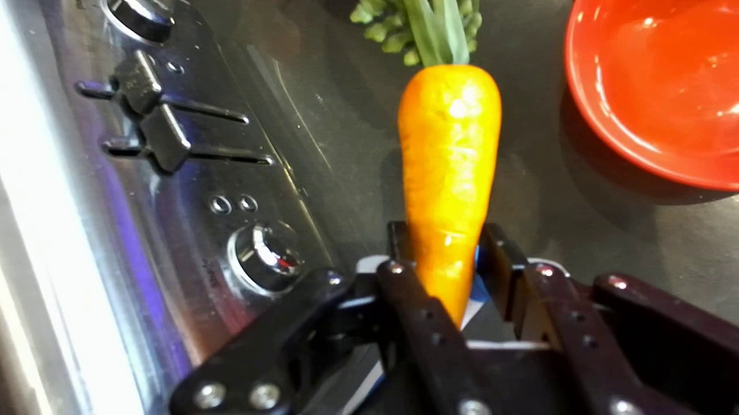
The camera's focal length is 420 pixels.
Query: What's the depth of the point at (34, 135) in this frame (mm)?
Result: 164 millimetres.
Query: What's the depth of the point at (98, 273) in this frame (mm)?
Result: 154 millimetres.
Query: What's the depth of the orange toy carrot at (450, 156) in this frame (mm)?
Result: 156 millimetres.
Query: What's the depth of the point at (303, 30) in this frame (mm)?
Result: 326 millimetres.
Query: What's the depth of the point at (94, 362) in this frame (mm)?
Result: 140 millimetres.
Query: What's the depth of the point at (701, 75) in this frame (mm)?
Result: 223 millimetres.
